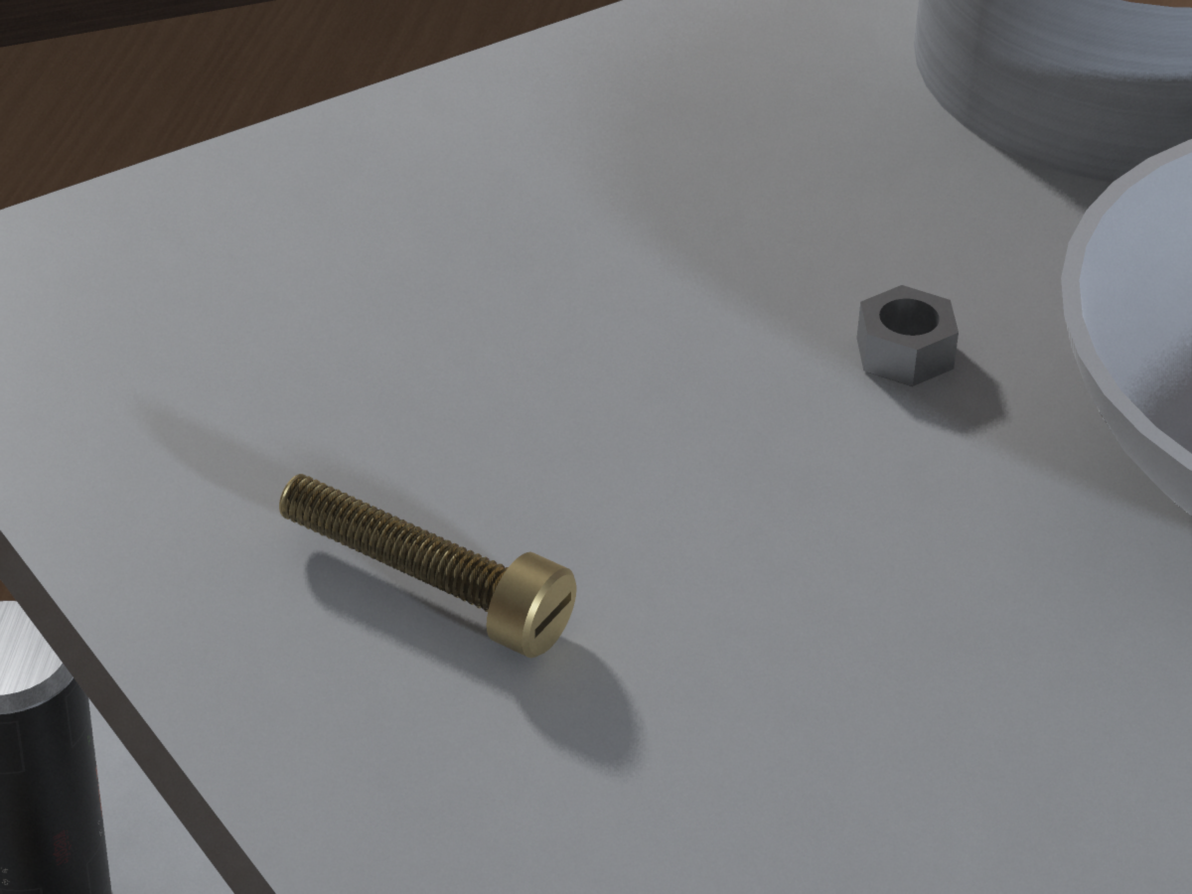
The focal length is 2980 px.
Compute the depth of the nut at [907, 335] in camera coordinates. Measure in cm. Digits only.
=> 53.2
how far away is the bolt at [507, 594] from the camera in this shot
Measure in cm. Digits only.
=> 45.9
The bolt at [507, 594] and the nut at [907, 335]: distance? Measure in cm. Digits only.
=> 10.9
What's the distance to the spot at pixel [109, 135] from the camera position? Measure in cm. Digits only.
=> 299.1
If you stretched a string from the spot at pixel [881, 156] straight to the spot at pixel [51, 841], how long would it be? Measure in cm. Digits only.
=> 54.4
Tell me which of the spot at pixel [30, 839] and the spot at pixel [831, 245] sits nearer to the lens.
=> spot at pixel [831, 245]
Camera distance of the spot at pixel [881, 156]? Measure in cm. Digits only.
=> 57.5
Estimate the distance between the camera and the spot at pixel [51, 841]. Measure in cm. Digits only.
=> 102.3
